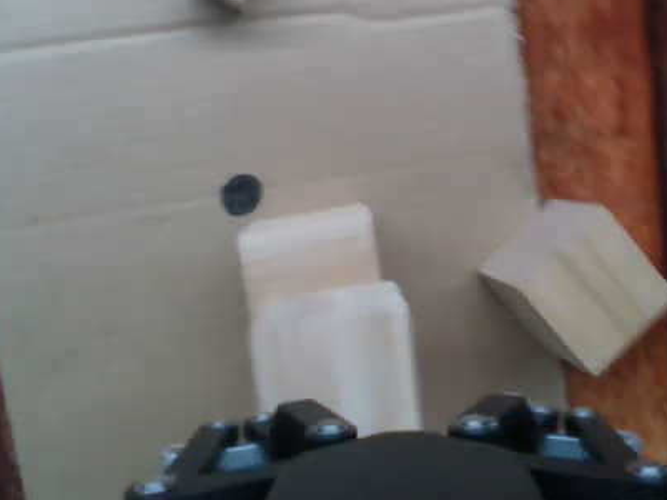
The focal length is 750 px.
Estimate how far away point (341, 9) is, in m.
0.390
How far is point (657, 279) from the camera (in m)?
0.366
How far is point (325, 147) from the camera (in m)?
0.394
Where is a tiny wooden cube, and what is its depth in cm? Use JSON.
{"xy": [583, 288], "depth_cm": 35.7}
